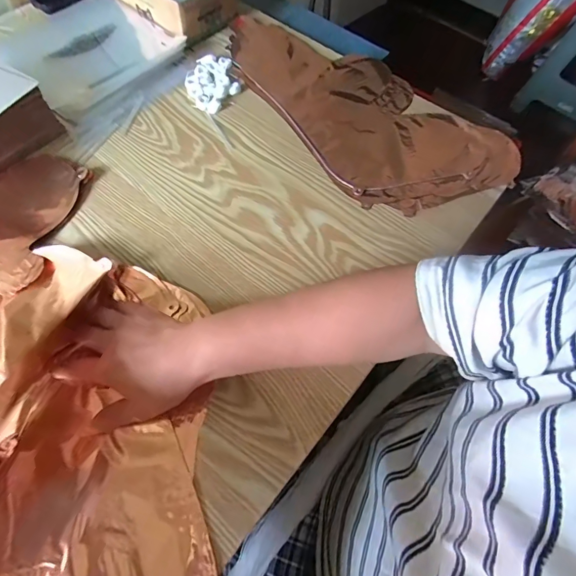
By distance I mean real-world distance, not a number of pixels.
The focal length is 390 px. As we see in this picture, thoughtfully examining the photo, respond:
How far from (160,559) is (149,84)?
0.59 metres

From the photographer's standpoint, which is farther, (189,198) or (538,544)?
(189,198)

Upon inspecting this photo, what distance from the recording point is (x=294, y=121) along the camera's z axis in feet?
1.82

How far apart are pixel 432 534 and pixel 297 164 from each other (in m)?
0.42

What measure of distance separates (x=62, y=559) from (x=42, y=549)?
19mm

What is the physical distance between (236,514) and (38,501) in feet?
0.54

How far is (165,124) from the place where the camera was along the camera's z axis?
54.2 centimetres

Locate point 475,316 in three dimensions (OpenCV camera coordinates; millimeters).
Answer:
(137, 20, 292)

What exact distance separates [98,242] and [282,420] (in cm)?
29.2

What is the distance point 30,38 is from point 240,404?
0.64 m

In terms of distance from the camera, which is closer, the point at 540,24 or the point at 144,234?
the point at 144,234

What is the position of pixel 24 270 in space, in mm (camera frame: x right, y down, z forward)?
(-280, -19, 412)

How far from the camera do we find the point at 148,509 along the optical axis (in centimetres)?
34.2

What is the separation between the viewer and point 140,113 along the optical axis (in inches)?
21.53

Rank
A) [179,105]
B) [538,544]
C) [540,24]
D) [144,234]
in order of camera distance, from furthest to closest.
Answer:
[540,24], [179,105], [144,234], [538,544]

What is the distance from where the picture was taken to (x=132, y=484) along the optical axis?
349 millimetres

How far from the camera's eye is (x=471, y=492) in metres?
0.27

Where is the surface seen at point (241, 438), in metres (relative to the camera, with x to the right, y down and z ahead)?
(-0.042, 0.136, 0.369)

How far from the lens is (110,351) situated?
348mm

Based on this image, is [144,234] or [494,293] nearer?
[494,293]

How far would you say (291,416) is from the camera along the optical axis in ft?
1.25

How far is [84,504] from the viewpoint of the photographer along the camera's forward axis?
34.1 centimetres

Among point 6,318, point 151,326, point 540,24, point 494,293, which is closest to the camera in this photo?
point 494,293
